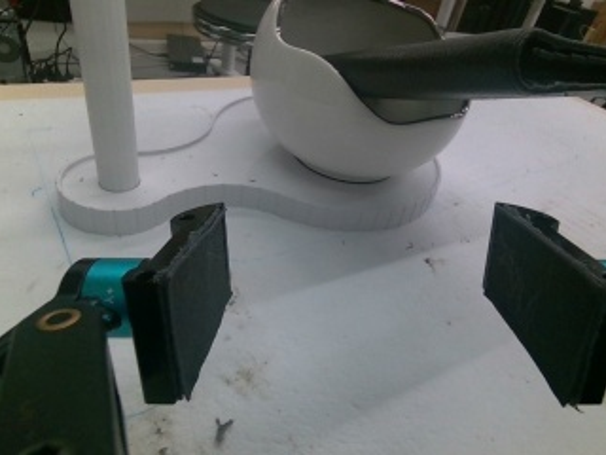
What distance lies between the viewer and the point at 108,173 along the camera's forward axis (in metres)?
0.21

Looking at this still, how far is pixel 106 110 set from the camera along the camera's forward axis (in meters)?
0.19

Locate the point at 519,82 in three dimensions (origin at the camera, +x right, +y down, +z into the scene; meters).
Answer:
(0.076, -0.051, 0.140)

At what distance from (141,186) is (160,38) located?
218.9cm

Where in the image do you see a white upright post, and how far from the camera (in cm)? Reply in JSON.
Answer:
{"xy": [105, 93], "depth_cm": 18.6}

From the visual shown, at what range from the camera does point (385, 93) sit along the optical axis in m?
0.20

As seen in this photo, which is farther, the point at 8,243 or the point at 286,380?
the point at 8,243

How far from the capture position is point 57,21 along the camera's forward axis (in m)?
2.06

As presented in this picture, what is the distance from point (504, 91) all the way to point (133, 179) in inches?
7.05

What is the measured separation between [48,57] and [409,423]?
193.8 cm

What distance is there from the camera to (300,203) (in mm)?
239

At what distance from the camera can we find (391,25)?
0.28m

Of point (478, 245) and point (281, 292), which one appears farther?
point (478, 245)

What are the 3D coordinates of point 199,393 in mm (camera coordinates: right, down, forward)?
(-38, 62, 154)

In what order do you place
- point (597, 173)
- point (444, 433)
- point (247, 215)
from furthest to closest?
1. point (597, 173)
2. point (247, 215)
3. point (444, 433)

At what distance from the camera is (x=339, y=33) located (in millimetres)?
284

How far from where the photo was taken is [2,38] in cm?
124.6

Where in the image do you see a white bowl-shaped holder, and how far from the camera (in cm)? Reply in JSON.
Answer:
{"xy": [338, 122], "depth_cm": 21.3}

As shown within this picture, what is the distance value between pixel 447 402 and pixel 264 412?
7.6 centimetres
